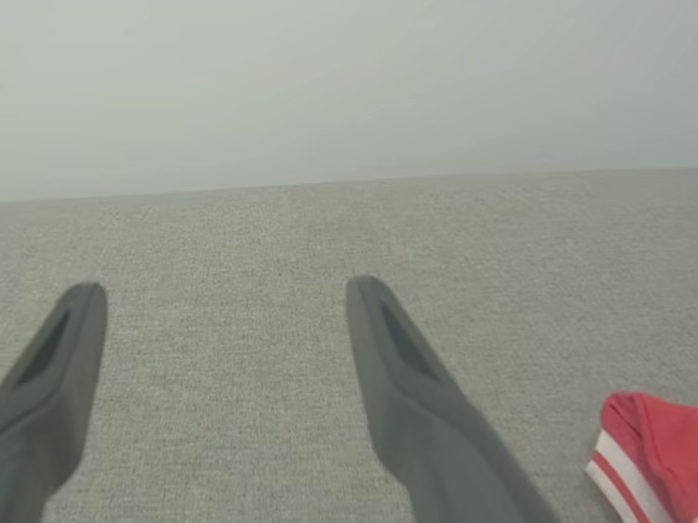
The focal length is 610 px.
At what distance from the camera does the spot at <541, 260> appear? No need to be exact. Don't use digits. Thirty-six centimetres.
does the spot at <275, 6> sit further than 26 centimetres away from the lens
True or false? True.
Which of these is closer to the viewer: the spot at <308, 55> or the spot at <658, 346>? The spot at <658, 346>.
